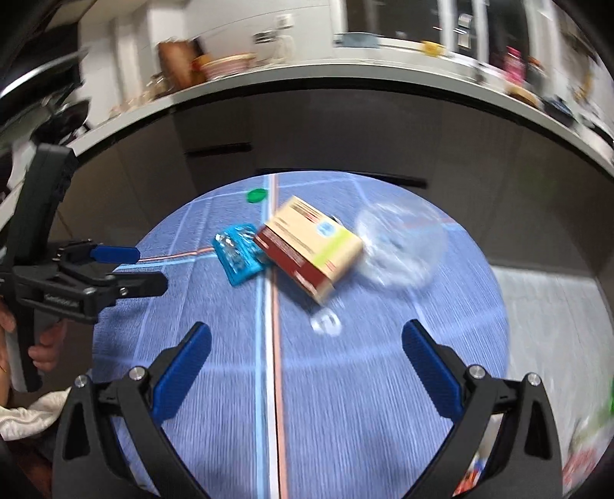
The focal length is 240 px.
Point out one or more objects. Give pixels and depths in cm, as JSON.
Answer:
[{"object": "box", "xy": [311, 245], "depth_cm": 24.2}]

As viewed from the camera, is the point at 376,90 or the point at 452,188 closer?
the point at 376,90

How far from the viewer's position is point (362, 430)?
14.7 centimetres

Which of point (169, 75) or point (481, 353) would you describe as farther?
point (169, 75)

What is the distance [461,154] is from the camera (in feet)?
2.099

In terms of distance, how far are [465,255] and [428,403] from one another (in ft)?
0.670

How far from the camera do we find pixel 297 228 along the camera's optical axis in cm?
25.5

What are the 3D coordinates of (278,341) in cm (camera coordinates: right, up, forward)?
(-2.8, -8.2, 21.5)

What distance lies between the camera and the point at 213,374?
0.190 m

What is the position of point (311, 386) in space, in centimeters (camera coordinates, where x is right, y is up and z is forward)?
(0.3, -11.2, 18.1)

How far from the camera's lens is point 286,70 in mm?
584

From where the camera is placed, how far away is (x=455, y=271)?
0.828ft

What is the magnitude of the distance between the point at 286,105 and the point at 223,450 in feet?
2.820

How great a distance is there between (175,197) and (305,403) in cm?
99.9

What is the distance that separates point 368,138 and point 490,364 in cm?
73.9

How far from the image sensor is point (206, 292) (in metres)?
0.262

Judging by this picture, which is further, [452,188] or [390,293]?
[452,188]

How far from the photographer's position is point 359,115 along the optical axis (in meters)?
0.656
